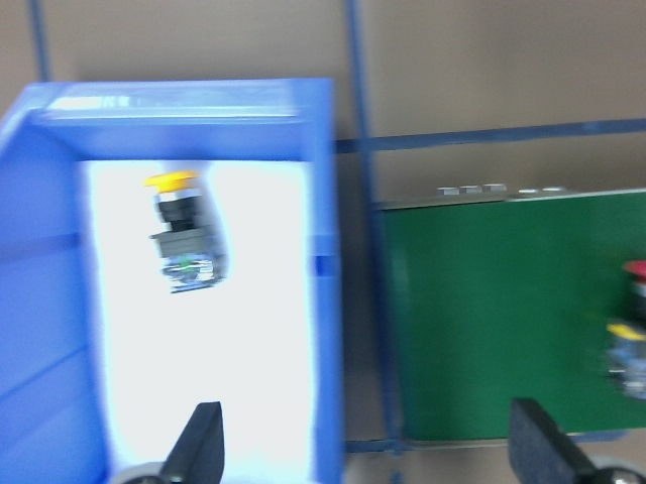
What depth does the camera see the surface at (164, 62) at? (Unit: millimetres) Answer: The depth is 353 mm.
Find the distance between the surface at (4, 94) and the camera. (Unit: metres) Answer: Looks like 0.361 m.
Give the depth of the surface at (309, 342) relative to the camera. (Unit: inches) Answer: Depth: 13.3 in.
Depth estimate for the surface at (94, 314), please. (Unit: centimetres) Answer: That's 34.2 cm.
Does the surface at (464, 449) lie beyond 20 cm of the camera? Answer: Yes
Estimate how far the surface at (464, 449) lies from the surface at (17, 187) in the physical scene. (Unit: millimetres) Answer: Roughly 369 mm in a straight line.
